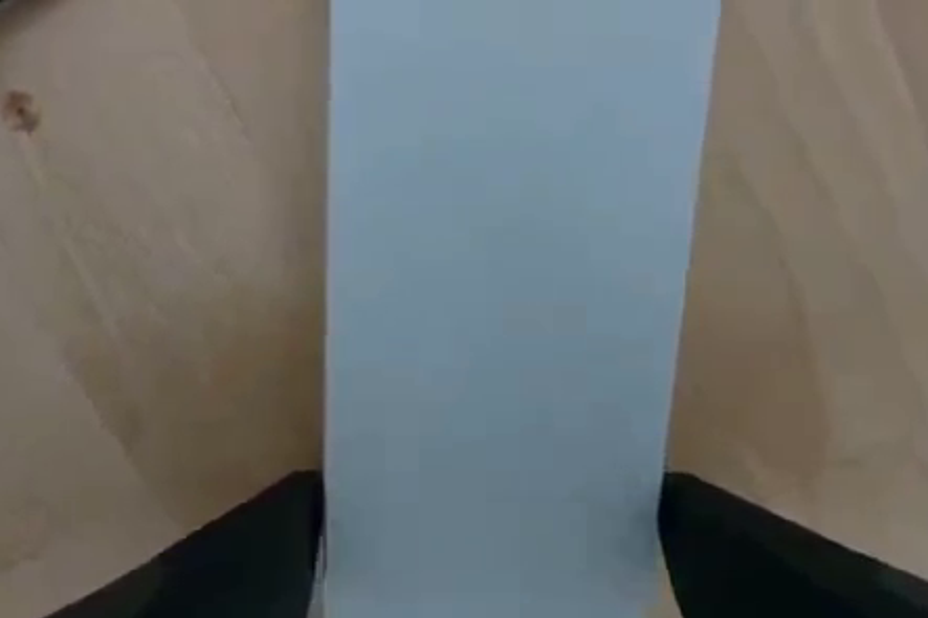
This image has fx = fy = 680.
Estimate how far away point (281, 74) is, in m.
0.101
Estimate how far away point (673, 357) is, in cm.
9.7
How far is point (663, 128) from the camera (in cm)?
9.1
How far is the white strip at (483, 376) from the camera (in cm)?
9.7
